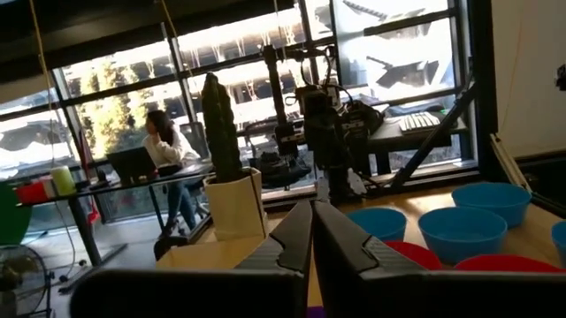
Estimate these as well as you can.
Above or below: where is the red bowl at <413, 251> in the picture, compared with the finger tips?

In the picture, the red bowl at <413, 251> is below the finger tips.

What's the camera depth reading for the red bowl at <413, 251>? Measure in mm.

Maybe 407 mm.

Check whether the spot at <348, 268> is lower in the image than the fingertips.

Yes.

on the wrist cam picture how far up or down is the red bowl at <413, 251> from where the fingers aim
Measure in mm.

204 mm down.

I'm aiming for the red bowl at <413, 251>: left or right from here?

I'd say right.

